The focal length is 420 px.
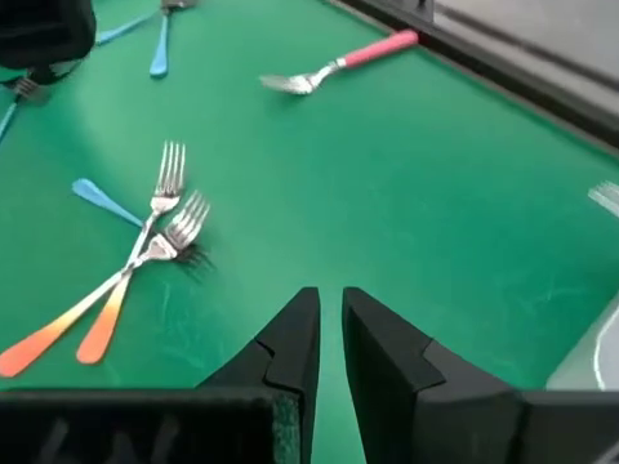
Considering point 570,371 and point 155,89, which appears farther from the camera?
point 155,89

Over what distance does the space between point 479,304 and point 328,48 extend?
13.40 inches

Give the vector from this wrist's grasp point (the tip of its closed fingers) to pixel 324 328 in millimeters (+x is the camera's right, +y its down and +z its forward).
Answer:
(5, 52, 202)

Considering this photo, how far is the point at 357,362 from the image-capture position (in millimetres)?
93

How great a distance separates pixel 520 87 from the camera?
0.425m

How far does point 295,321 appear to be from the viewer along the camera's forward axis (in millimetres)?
83

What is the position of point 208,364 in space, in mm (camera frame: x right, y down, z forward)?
(-74, 96, 301)

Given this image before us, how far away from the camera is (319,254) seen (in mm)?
345

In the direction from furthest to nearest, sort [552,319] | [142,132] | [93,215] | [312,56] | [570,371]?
[312,56] > [142,132] > [93,215] > [552,319] > [570,371]

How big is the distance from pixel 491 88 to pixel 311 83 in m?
0.187

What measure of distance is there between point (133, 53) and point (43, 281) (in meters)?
0.313

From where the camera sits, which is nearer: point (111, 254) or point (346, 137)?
point (111, 254)

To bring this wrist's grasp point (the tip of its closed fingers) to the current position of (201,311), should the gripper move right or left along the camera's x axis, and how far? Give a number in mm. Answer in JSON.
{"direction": "left", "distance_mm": 90}

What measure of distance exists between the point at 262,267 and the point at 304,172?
10.5 centimetres

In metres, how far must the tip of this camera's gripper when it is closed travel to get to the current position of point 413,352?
0.040

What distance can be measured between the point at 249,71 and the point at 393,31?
0.179 meters

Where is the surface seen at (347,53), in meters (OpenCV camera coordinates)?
(0.044, -0.206, 0.486)

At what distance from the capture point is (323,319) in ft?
1.036

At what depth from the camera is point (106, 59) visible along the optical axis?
0.508 meters

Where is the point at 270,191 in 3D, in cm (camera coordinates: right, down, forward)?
(-3.6, -3.7, 38.3)

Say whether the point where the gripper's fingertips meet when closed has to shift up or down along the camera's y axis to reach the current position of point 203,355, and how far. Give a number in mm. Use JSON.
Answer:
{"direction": "down", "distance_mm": 72}

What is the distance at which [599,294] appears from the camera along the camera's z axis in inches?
12.39

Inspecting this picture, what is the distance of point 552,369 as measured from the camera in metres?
0.288

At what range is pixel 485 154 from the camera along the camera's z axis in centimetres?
39.4

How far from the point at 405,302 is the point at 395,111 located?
0.684 feet

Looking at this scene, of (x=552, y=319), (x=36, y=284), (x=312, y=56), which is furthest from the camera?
(x=312, y=56)

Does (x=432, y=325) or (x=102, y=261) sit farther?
(x=102, y=261)
